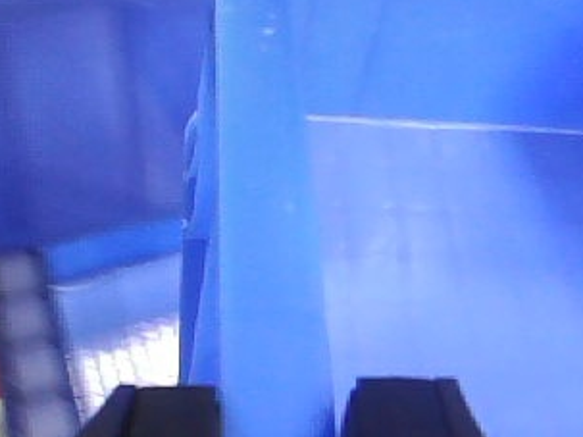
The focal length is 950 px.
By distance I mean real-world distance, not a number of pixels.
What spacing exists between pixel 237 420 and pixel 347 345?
8.72 inches

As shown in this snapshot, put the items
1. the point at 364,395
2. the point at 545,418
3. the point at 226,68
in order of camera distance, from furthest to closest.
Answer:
the point at 545,418, the point at 226,68, the point at 364,395

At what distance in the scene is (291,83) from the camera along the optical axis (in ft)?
0.58

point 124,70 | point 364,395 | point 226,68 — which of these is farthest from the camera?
point 124,70

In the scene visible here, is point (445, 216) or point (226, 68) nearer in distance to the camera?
point (226, 68)

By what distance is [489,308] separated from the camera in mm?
337

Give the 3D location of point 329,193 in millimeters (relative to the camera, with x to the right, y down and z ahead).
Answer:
(15, -10, 382)

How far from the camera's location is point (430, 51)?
340mm

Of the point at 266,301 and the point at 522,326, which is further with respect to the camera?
the point at 522,326

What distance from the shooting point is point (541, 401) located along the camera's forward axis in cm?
31.4

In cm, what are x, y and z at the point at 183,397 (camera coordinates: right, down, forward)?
(-1.2, 2.1, 11.1)

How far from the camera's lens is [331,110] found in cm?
38.0

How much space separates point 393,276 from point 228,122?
8.00 inches

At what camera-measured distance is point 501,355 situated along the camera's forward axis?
321 mm

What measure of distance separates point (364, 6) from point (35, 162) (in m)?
0.23

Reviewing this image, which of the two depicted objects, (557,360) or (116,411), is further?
(557,360)

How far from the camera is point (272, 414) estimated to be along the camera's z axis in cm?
11.4

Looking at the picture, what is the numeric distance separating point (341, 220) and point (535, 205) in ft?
0.26

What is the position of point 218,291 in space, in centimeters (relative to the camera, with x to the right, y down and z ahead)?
(-1.0, 1.0, 13.1)

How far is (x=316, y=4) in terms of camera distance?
1.075 feet

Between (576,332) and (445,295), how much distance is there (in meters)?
0.05

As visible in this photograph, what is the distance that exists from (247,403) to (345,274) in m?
0.24

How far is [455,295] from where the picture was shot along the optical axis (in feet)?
1.12
